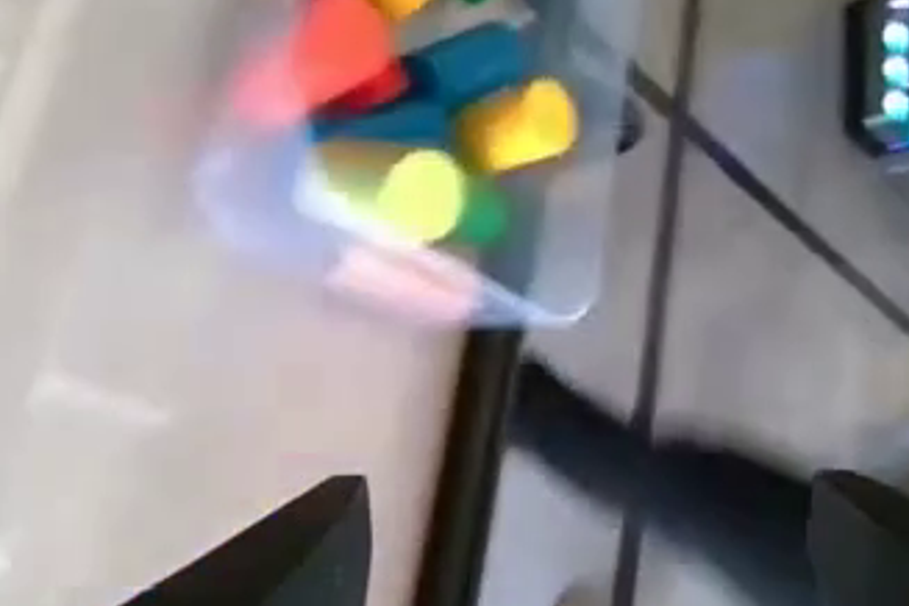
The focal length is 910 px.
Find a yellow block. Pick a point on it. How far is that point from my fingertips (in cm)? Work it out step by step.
Where the fingertips would meet: at (584, 527), depth: about 10.9 cm
Yellow block: at (521, 123), depth: about 35.6 cm
Forward = object depth - fingertip depth = 35.6 - 10.9 = 24.7 cm
Right of the fingertips: about -0.1 cm
Down from the fingertips: about -11.7 cm
Total distance = sqrt(forward^2 + right^2 + down^2) = sqrt(24.7^2 + (-0.1)^2 + (-11.7)^2) = 27.3 cm
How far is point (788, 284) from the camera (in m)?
2.413
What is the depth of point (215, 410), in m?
0.323
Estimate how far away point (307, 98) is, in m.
0.297
